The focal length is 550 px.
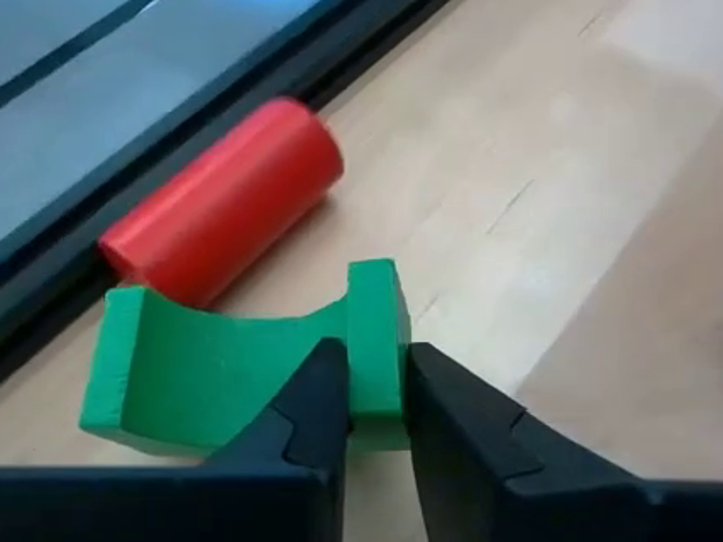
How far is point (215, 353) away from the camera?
0.389ft

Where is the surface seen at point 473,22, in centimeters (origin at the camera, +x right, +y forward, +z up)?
(4.0, 20.1, 8.9)

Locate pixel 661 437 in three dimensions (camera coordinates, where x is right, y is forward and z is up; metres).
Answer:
(0.068, 0.131, -0.038)

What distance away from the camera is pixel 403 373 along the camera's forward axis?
0.320 ft

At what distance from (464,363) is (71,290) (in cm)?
10.3

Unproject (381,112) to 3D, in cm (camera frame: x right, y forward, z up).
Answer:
(0.6, 17.9, 5.1)

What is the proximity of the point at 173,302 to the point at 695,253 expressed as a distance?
5.39 inches

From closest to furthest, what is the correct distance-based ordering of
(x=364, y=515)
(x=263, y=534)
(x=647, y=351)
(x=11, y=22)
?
(x=263, y=534) → (x=364, y=515) → (x=647, y=351) → (x=11, y=22)

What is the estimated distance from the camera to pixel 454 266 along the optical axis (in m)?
0.152

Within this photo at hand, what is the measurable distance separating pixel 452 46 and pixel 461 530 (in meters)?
0.167

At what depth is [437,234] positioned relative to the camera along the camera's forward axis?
6.15 inches

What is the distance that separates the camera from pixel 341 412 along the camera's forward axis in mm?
75

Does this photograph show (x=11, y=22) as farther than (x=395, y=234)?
Yes

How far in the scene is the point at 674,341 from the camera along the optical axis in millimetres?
143

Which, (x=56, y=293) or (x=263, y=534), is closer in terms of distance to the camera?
(x=263, y=534)

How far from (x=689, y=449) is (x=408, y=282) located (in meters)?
0.074

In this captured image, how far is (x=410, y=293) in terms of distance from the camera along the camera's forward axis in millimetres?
147

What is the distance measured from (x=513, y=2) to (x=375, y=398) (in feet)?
0.574

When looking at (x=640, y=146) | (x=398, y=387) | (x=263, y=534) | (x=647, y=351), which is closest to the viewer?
(x=263, y=534)

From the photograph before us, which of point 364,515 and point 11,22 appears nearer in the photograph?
point 364,515

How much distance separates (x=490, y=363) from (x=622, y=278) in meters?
0.044

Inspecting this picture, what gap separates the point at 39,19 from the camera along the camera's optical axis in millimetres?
1386

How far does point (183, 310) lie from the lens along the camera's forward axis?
0.119m
